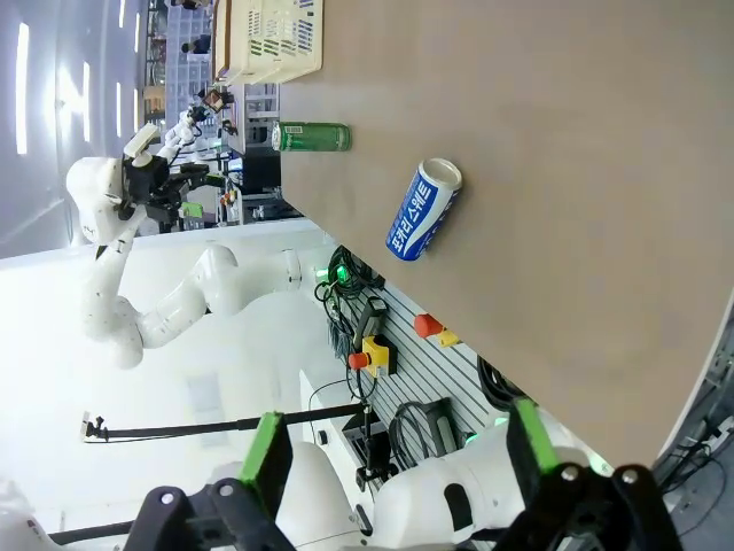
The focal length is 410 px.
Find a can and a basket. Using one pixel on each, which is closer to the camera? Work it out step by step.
Can: pixel (434, 188), depth ≈ 43.3 cm
Basket: pixel (279, 51), depth ≈ 75.1 cm
Comparison: 43.3 < 75.1
Answer: can
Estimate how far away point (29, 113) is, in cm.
267.1
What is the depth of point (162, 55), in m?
6.25
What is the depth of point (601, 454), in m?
0.31
